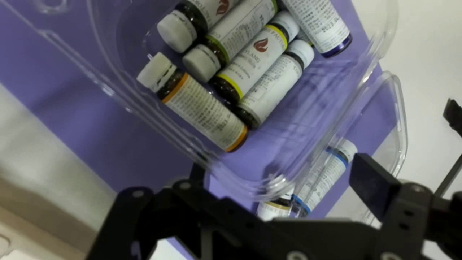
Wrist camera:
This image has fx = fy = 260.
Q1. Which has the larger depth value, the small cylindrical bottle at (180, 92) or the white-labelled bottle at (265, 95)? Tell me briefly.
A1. The white-labelled bottle, I'd say.

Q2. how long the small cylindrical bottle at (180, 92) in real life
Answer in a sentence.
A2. That's around 3.1 inches.

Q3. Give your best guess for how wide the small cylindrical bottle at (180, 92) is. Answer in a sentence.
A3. My estimate is 0.9 inches.

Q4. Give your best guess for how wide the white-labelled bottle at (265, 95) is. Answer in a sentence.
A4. It measures about 0.8 inches.

